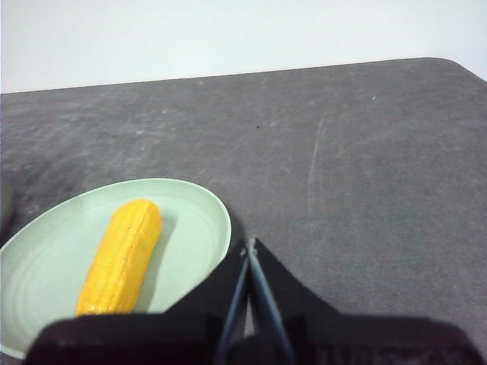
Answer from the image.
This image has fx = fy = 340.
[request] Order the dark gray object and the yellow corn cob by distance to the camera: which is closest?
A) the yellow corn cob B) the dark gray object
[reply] A)
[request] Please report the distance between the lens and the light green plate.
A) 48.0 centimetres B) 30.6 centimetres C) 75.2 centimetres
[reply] B)
